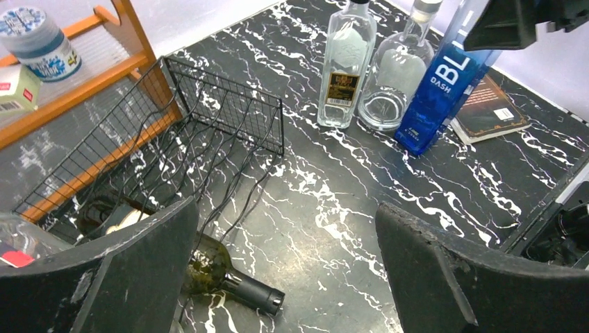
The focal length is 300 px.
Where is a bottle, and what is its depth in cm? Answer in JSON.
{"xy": [352, 23], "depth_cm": 39.0}
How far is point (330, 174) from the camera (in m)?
0.516
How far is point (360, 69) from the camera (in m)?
0.440
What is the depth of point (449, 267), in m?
0.081
